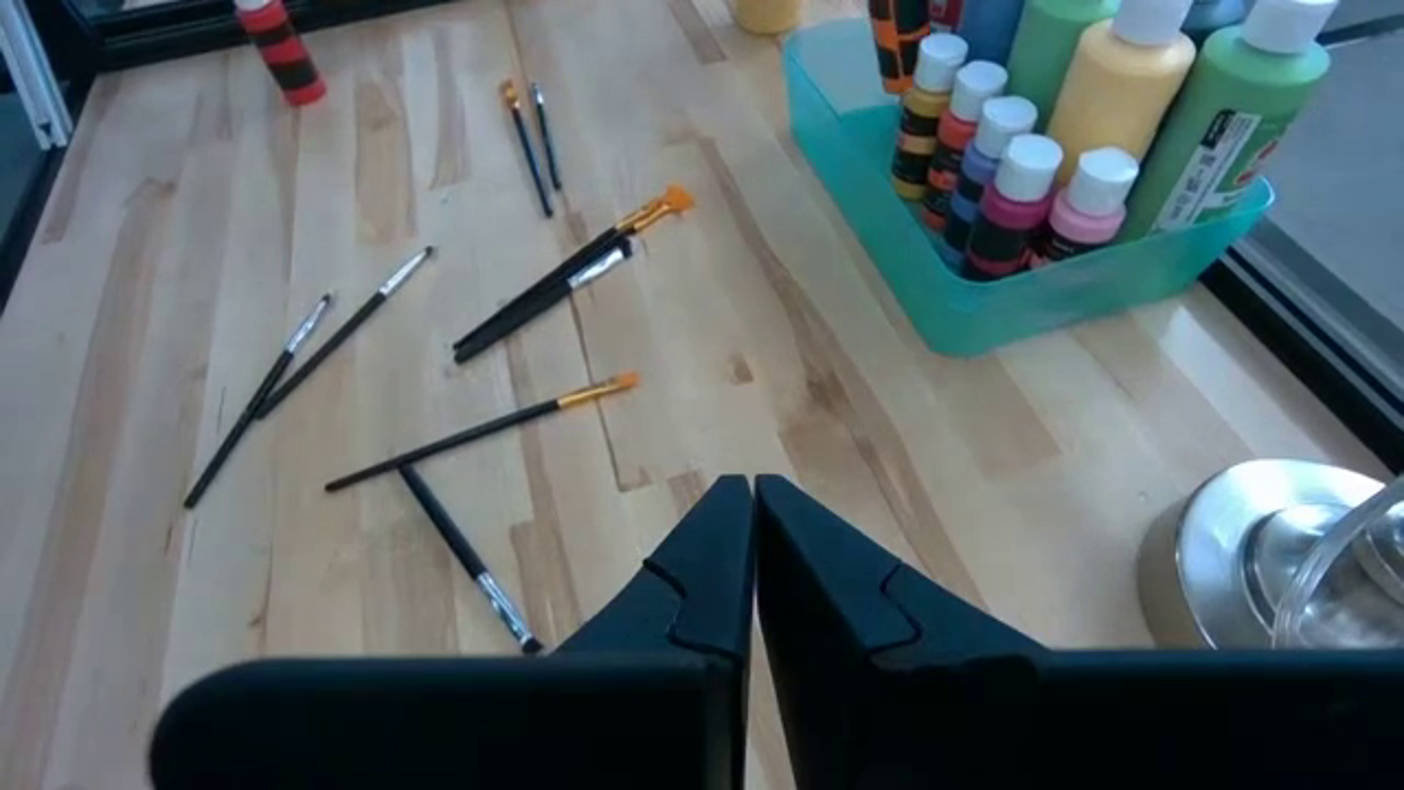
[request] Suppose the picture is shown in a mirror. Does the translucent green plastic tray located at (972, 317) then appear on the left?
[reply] yes
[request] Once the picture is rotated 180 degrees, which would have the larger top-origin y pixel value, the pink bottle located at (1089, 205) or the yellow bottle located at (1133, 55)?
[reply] the yellow bottle
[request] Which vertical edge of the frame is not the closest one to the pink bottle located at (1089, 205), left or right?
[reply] left
